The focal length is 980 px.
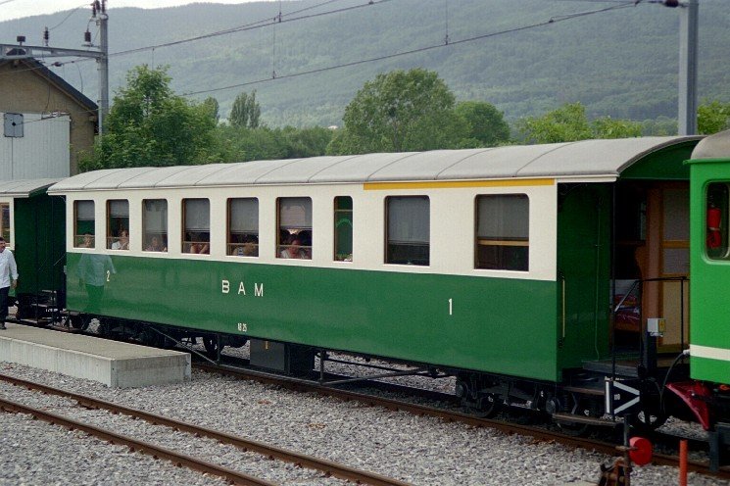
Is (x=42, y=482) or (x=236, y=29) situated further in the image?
(x=236, y=29)

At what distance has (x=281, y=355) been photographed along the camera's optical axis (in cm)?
1409

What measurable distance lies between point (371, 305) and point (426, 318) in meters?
1.00

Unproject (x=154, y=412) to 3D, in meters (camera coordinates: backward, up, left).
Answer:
(-12.55, -2.17, 2.70)

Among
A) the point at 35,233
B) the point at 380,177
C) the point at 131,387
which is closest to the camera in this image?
the point at 380,177

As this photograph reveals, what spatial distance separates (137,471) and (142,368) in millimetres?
5034

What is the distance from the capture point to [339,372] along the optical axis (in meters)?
15.9

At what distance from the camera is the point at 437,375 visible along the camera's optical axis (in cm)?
1202

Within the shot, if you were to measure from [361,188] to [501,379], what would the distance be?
9.78 feet

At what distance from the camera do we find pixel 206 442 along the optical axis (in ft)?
35.2

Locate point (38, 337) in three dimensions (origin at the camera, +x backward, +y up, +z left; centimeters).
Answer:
(-1748, -169, 582)

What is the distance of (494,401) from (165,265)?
667cm

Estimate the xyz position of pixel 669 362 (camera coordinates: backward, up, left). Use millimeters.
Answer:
(-9969, -1212, -3102)

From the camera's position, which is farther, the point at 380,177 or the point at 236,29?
the point at 236,29

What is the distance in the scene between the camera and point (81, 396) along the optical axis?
13.2 meters

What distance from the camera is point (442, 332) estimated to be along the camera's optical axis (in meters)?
11.1

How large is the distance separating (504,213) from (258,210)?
4622 mm

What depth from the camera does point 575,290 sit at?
10008mm

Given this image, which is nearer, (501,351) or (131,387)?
(501,351)

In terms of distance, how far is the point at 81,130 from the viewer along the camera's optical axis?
3978cm

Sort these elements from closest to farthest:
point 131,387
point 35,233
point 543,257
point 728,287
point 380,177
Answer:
point 728,287, point 543,257, point 380,177, point 131,387, point 35,233

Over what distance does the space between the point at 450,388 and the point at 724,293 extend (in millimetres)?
6810

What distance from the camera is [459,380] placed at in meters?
11.5
